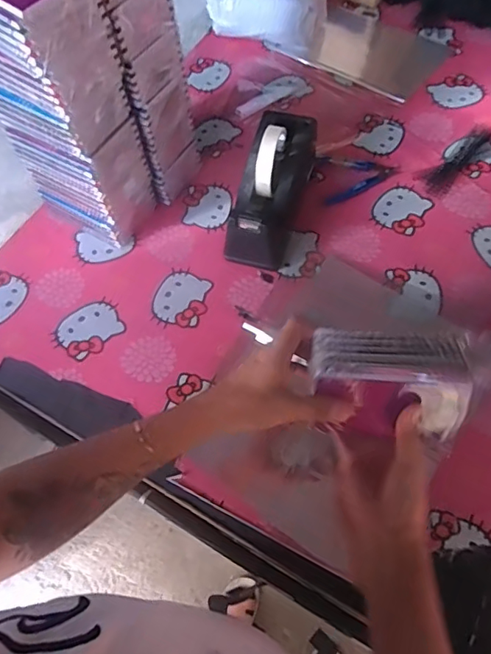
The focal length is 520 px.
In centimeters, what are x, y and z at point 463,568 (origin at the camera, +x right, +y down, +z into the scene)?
(22.1, 24.5, 52.4)

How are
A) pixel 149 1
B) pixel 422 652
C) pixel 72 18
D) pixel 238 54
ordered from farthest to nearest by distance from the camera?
pixel 238 54 → pixel 149 1 → pixel 72 18 → pixel 422 652

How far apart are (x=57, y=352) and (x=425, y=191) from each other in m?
0.557

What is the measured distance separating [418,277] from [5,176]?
193.8cm

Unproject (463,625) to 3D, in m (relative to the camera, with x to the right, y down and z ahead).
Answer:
(0.210, 0.289, 0.499)

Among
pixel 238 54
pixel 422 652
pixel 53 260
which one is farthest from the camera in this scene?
pixel 238 54

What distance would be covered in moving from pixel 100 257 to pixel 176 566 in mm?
971

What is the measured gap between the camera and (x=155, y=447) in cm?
45.0

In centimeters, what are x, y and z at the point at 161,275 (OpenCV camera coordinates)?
(-11.4, -7.0, 71.3)

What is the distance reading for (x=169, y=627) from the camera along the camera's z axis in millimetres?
292

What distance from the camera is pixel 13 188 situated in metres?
2.111

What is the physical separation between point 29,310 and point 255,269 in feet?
1.005

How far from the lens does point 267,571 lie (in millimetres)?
575

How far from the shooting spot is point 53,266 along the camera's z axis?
732 mm

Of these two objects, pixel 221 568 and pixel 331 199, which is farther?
pixel 221 568

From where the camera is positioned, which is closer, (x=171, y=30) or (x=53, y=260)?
(x=171, y=30)

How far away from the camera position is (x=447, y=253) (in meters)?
0.703

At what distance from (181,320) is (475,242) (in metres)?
0.415

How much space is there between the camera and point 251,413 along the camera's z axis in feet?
1.498

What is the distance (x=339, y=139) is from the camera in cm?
81.1

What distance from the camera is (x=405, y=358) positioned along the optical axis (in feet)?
1.481

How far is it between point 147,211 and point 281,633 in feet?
3.546

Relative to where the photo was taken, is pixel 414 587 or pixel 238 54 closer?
pixel 414 587
